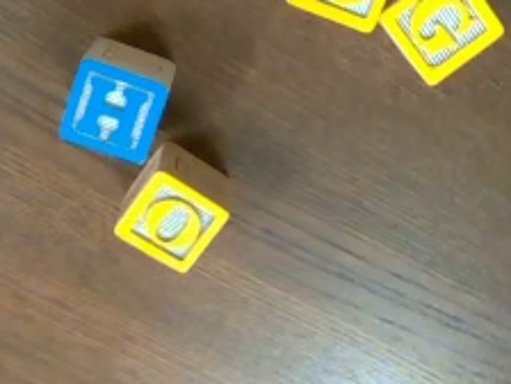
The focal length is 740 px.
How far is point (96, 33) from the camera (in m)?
0.27
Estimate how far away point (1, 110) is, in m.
0.28
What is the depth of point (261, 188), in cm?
29.1
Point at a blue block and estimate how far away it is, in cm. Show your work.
Position in the image: (117, 97)
Edges: (69, 96), (158, 126)
Size in pixels = √((158 - 69)² + (126 - 96)²) = 94 px
Physical size ≈ 3.0 cm
Depth = focal length × physical size / size in pixels = 740 × 3.0 / 94 = 23.6 cm
